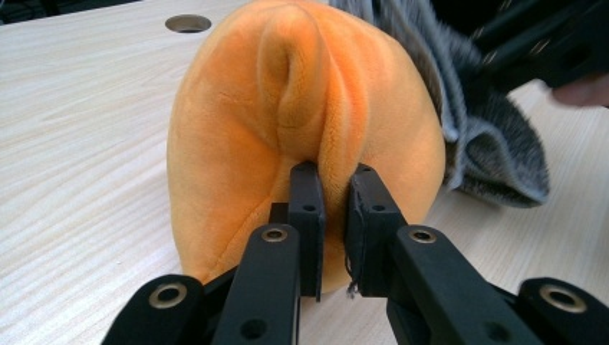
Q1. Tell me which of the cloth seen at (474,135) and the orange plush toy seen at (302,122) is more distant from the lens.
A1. The cloth.

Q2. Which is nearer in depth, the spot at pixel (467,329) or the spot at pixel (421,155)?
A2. The spot at pixel (467,329).

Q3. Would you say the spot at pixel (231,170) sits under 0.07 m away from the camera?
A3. No.

